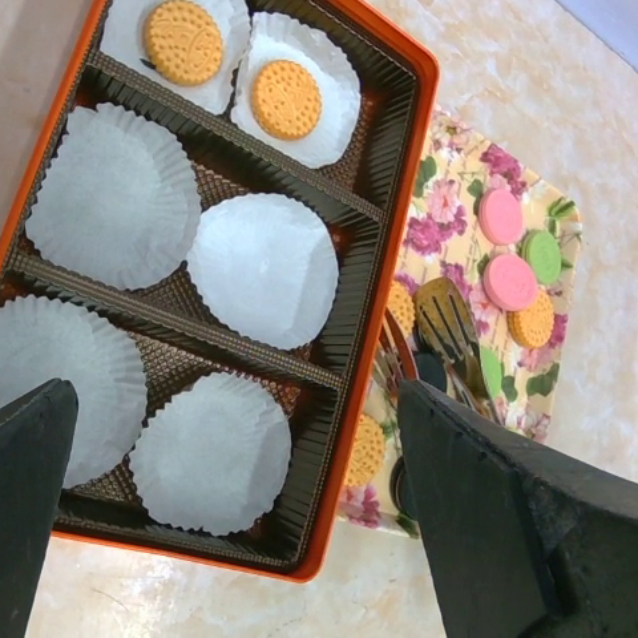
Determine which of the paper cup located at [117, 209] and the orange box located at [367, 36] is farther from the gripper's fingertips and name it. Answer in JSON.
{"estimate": "orange box"}
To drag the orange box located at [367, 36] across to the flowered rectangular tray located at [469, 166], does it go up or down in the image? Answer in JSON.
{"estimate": "down"}
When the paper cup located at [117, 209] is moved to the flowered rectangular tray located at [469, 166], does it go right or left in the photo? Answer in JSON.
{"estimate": "right"}
